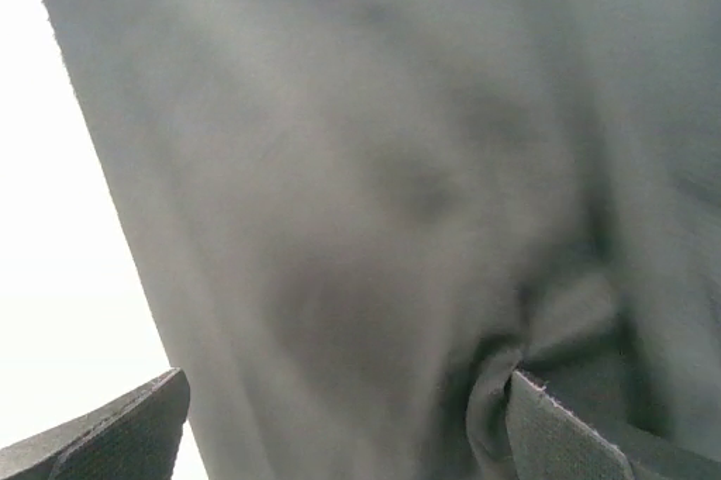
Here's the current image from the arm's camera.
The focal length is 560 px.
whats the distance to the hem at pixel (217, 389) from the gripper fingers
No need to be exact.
about 2 in

